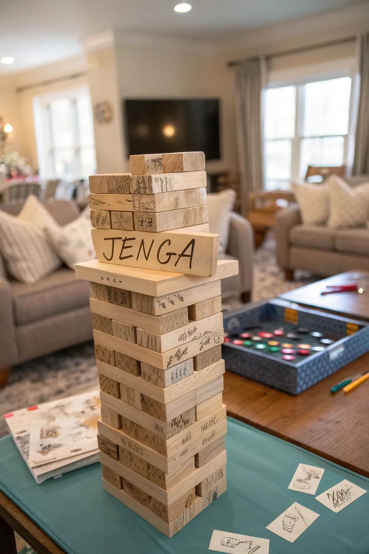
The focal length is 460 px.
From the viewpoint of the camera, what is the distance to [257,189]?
6.47 meters

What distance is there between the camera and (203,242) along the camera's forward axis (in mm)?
740

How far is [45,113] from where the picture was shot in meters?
8.41

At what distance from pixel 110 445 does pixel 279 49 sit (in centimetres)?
607

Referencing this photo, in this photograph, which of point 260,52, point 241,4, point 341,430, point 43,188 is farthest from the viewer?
point 43,188

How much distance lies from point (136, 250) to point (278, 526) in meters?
0.57

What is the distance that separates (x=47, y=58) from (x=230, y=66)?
2.92 m

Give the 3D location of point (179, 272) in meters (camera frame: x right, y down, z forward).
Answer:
(-0.01, -0.01, 0.77)

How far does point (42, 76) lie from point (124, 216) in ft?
26.7

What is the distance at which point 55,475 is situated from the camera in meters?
1.02

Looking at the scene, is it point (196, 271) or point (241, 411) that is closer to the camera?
point (196, 271)

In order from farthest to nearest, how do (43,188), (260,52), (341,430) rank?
(43,188), (260,52), (341,430)

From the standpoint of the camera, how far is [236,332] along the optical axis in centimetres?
176

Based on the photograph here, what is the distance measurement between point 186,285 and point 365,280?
6.22 ft

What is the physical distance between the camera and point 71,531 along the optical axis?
86 centimetres

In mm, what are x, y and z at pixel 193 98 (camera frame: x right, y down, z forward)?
(121, -2449, 6336)

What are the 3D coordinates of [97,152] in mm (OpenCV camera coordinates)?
(-1184, -1706, 6297)

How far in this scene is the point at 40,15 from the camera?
4859 millimetres

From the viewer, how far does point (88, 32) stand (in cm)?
558

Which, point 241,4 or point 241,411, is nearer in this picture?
point 241,411

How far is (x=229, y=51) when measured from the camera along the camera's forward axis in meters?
6.46

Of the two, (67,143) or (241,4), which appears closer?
(241,4)

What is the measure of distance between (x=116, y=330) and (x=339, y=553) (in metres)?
0.54
